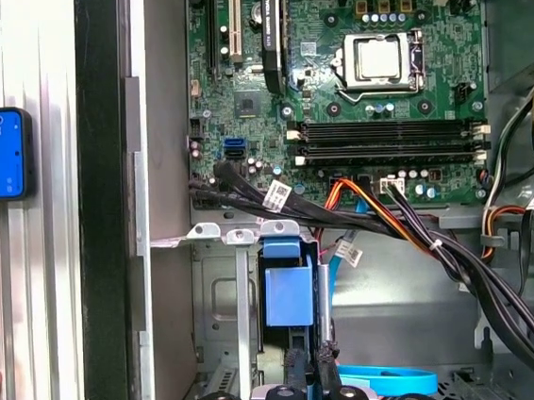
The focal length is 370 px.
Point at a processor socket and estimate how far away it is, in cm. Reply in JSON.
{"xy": [374, 62], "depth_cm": 30.2}
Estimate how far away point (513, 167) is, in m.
0.313
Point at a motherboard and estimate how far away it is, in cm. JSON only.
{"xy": [321, 86], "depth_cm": 30.7}
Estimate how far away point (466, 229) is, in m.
0.315
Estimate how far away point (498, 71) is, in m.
0.300
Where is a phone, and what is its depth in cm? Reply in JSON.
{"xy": [8, 133], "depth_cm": 31.3}
